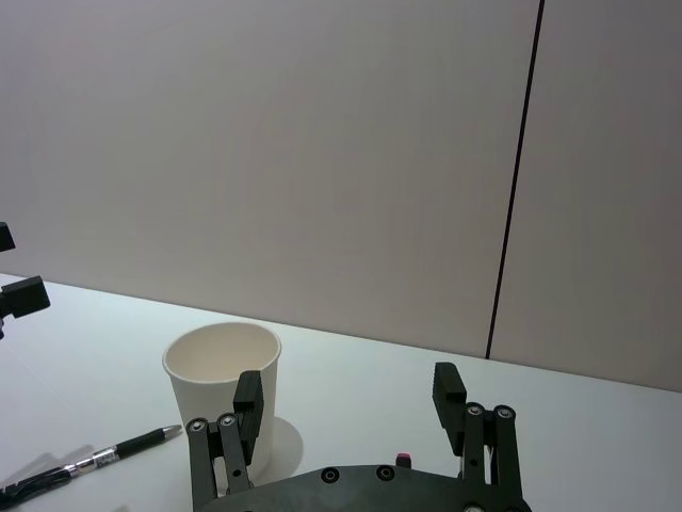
Seen from the camera, the point at column 639, row 42 lies at a depth of thirty-six centimetres.
The point at column 557, row 106 is at a depth of forty centimetres.
The point at column 255, row 137 lies at roughly fifty-one centimetres from the camera.
Looking through the camera, the point at column 564, row 154 is about forty-one centimetres away.
The photo places the point at column 55, row 447 at a depth of thirty-seven centimetres.
